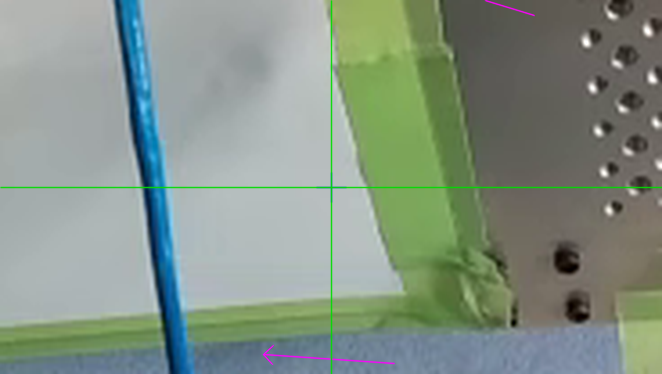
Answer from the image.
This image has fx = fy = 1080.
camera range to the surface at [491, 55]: 41 cm.
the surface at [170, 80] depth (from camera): 44 cm.
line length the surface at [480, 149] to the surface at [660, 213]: 8 cm.
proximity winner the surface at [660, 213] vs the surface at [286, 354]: The surface at [660, 213].
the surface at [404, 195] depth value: 46 cm.
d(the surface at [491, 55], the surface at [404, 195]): 8 cm.
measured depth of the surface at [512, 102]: 42 cm.
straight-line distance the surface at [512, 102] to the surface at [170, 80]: 13 cm.
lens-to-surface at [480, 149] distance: 44 cm.
